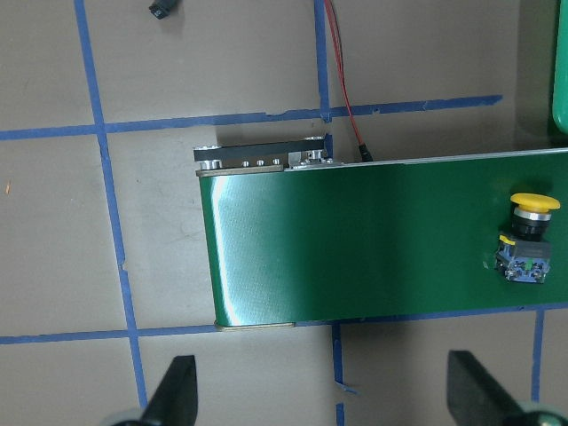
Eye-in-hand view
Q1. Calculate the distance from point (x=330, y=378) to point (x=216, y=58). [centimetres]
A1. Point (x=216, y=58) lies at a distance from point (x=330, y=378) of about 38.8 cm.

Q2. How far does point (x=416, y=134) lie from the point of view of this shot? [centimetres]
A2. The distance from the camera to point (x=416, y=134) is 43.7 cm.

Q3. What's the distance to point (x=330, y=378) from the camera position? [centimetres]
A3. Point (x=330, y=378) has a depth from the camera of 50.0 cm.

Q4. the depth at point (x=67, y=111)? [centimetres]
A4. As far as I can tell, point (x=67, y=111) is 43.2 cm from the camera.

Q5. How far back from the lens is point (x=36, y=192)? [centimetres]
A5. The z-distance from the camera to point (x=36, y=192) is 45.0 cm.

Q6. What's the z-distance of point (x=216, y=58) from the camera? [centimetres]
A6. The estimated depth of point (x=216, y=58) from the camera is 42.1 cm.

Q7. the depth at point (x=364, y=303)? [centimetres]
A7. Point (x=364, y=303) has a depth from the camera of 39.9 cm.

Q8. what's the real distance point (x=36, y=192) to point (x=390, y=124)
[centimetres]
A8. The Euclidean distance from point (x=36, y=192) to point (x=390, y=124) measures 39.1 cm.

